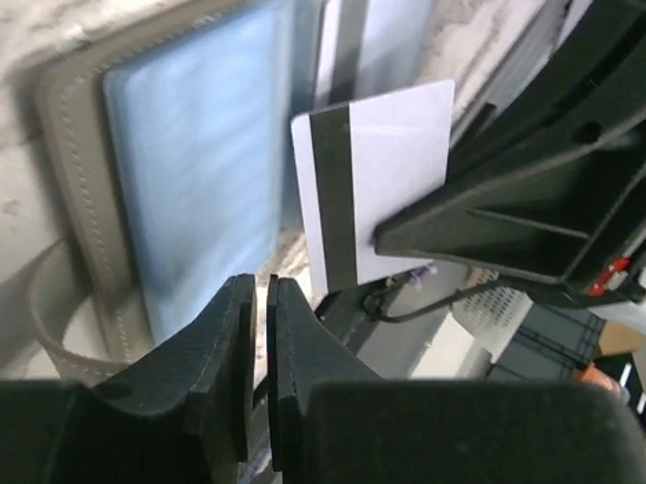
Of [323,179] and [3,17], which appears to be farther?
[323,179]

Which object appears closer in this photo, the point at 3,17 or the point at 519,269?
the point at 3,17

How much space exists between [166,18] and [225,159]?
0.128ft

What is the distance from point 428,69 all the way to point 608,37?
0.394 feet

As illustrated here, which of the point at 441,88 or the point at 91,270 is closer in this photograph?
the point at 91,270

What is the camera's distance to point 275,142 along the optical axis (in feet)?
0.54

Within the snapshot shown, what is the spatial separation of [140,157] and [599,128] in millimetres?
151

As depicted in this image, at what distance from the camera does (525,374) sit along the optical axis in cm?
243.8

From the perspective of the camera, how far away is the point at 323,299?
334mm

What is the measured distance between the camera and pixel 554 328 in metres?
2.51

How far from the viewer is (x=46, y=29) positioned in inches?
3.71

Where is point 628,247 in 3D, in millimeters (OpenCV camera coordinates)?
(111, 2, 203)

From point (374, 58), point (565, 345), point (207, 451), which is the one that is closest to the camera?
point (207, 451)

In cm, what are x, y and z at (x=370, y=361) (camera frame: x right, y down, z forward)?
(4.5, 11.5, 53.0)

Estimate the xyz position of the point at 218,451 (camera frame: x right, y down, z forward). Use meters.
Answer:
(-0.014, 0.028, 0.072)

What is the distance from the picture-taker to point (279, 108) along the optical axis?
156 millimetres

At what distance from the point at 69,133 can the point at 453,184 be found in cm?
13.6

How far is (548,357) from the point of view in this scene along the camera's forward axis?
2.46 m

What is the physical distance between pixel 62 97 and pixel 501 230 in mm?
169

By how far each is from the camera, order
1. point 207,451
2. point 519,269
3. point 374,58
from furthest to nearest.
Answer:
point 519,269, point 374,58, point 207,451

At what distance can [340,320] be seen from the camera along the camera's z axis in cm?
37.4

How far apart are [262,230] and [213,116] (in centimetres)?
6.0

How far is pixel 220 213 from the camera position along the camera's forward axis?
0.15 m
